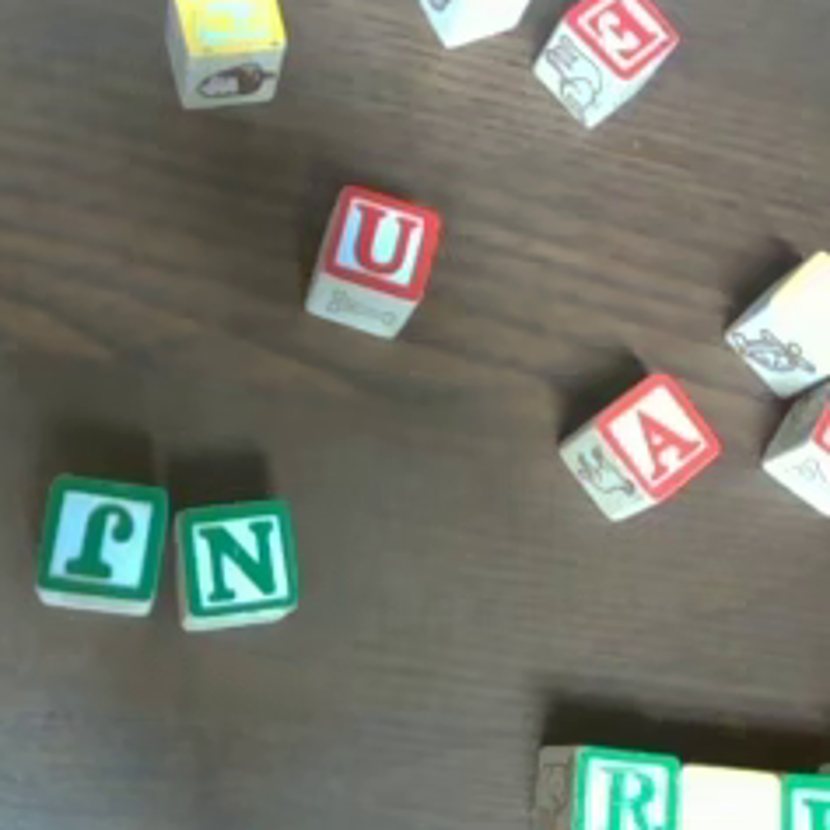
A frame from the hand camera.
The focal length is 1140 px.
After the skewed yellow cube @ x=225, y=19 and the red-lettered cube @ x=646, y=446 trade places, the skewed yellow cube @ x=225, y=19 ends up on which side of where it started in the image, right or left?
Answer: Right.
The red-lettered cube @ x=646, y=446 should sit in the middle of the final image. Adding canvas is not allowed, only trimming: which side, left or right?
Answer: Left.
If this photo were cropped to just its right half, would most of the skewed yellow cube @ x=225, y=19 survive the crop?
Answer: No.
